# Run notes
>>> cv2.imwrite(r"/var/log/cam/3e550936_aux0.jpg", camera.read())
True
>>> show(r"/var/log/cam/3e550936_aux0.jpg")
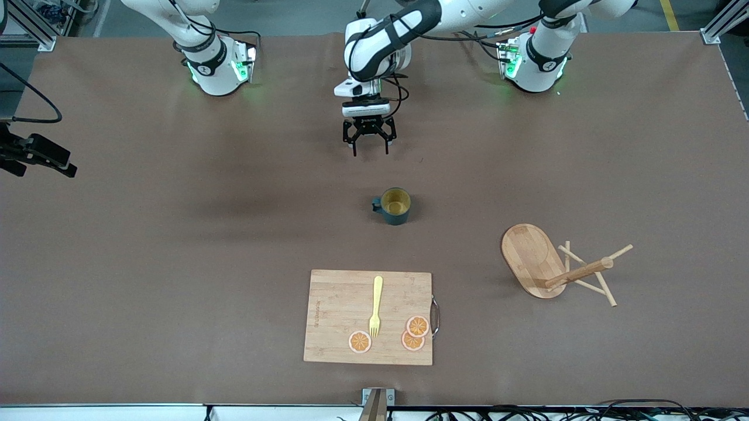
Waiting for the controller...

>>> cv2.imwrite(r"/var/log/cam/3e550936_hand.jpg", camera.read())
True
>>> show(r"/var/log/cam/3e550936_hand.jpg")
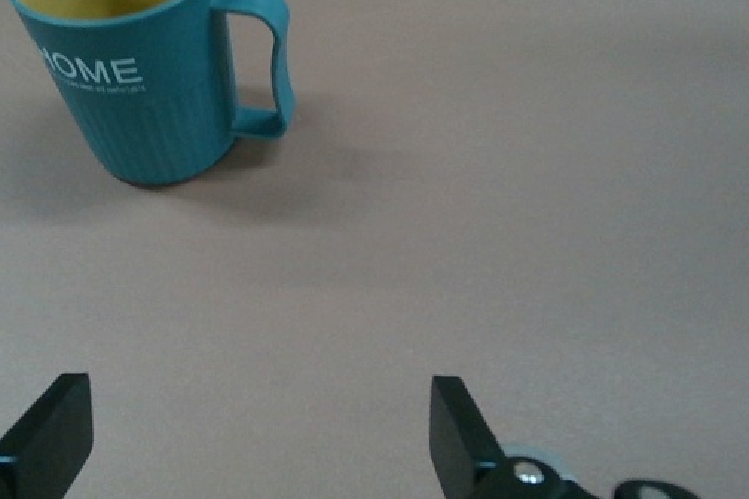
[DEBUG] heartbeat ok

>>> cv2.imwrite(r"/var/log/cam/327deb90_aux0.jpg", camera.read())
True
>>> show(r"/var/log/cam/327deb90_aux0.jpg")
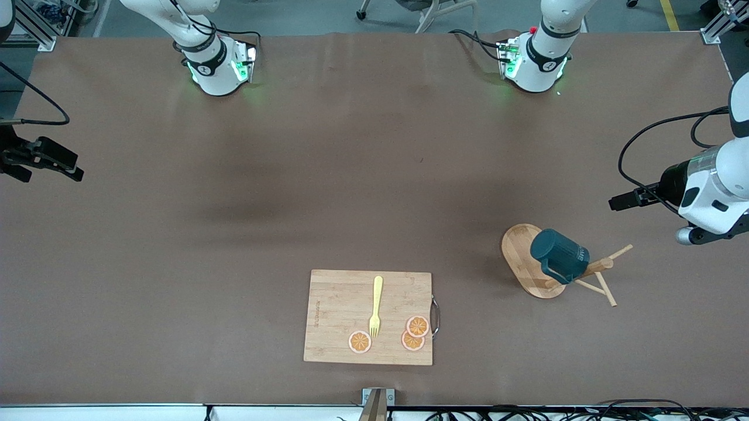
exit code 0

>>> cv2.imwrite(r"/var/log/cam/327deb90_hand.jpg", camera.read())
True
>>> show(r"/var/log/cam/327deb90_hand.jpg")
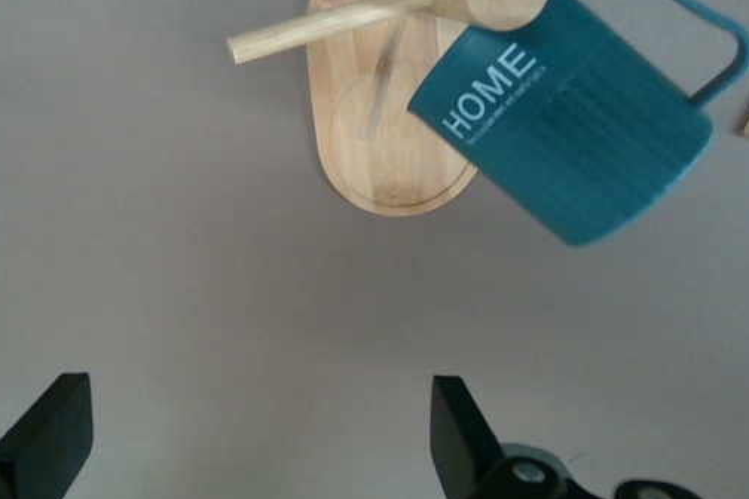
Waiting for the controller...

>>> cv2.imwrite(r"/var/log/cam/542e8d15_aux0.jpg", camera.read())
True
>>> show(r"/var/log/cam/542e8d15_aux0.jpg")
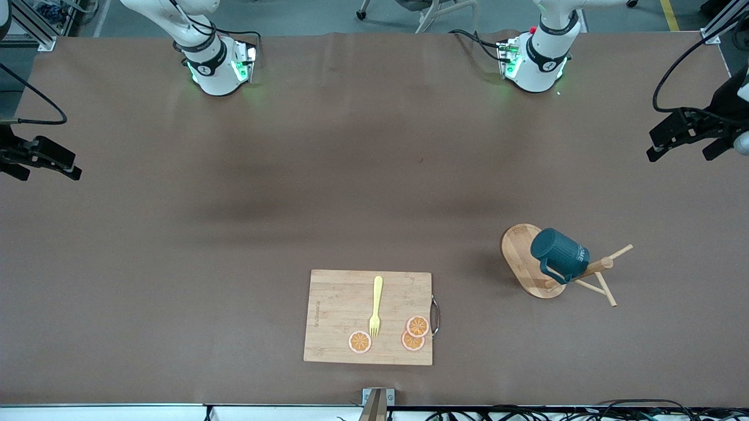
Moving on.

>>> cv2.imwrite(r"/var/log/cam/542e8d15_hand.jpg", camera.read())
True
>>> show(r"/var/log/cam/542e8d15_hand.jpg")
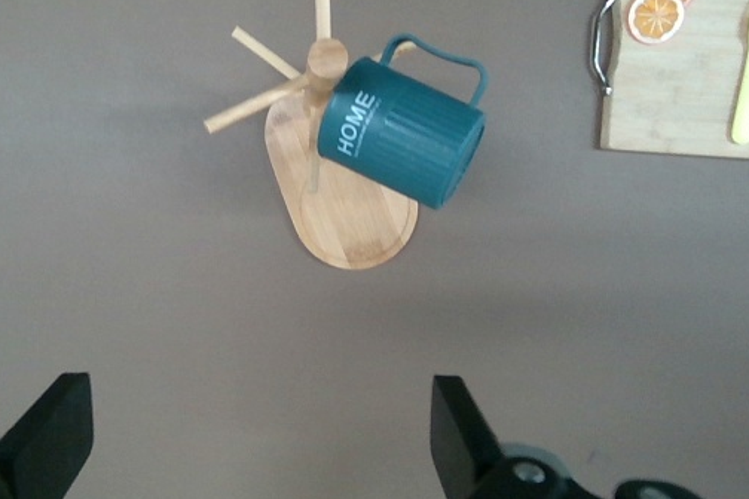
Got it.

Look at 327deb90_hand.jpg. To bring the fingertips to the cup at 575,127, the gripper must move 0.11 meters right, 0.08 meters up and 0.06 meters forward.
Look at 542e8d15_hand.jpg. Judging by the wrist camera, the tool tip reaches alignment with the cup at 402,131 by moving up.
